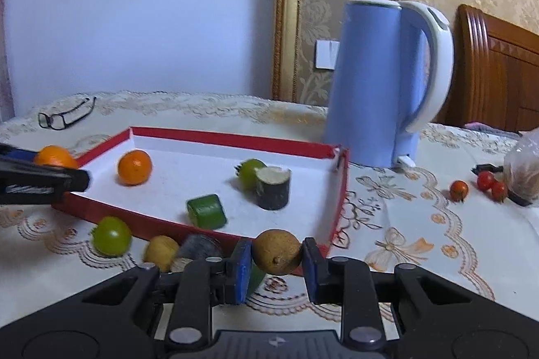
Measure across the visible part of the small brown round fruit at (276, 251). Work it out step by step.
True size ≈ 2.1 cm
Endpoints: (276, 229), (276, 275)
Size in the image = 275 − 229 = 46 px
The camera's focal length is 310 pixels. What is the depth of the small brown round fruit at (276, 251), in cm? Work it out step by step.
Depth = focal length × true size / size in the image = 310 × 2.1 / 46 = 14.2 cm
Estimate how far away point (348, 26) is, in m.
0.379
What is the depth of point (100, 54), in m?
0.962
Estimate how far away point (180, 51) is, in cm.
97.0
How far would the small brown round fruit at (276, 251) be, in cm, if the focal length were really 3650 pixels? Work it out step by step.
Depth = focal length × true size / size in the image = 3650 × 2.1 / 46 = 166.6 cm
